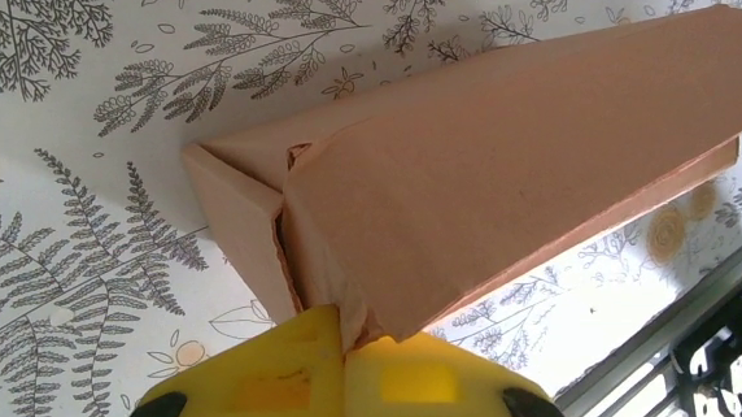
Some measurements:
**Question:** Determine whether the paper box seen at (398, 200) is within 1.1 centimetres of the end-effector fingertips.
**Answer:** no

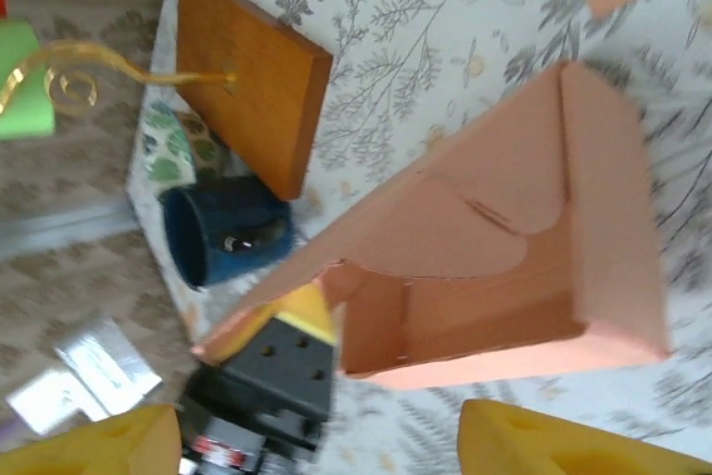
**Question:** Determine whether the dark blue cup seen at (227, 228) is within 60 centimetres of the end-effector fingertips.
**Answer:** yes

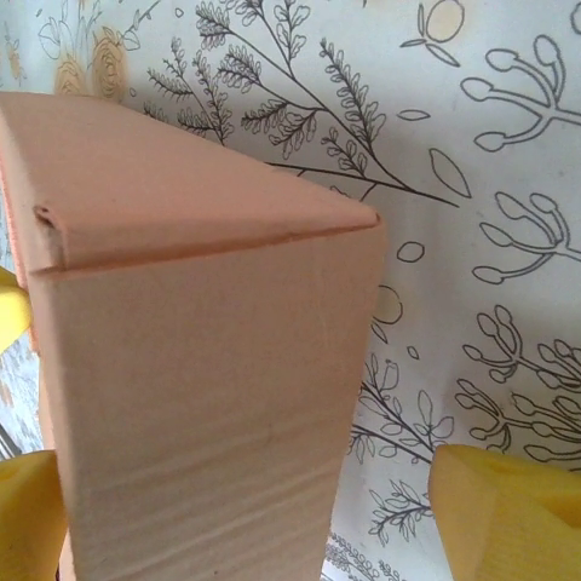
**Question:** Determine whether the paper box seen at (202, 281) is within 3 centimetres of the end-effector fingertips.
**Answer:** no

